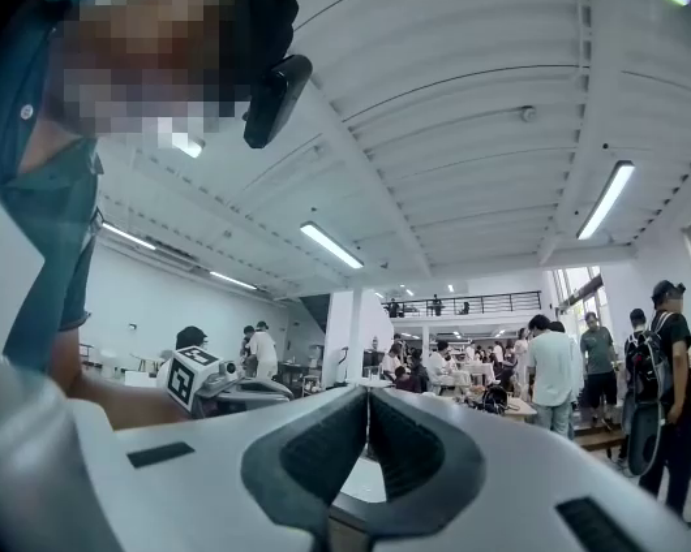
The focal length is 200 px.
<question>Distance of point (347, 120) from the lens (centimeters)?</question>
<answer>approximately 127.4 centimeters</answer>
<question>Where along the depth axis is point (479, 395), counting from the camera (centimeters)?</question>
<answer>approximately 162.6 centimeters</answer>
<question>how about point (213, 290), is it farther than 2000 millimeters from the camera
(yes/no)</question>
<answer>yes</answer>
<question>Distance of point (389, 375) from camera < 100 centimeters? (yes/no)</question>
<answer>no</answer>
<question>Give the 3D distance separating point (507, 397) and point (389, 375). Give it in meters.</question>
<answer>approximately 2.379 meters</answer>
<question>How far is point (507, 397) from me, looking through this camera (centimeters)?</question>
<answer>approximately 138.7 centimeters</answer>
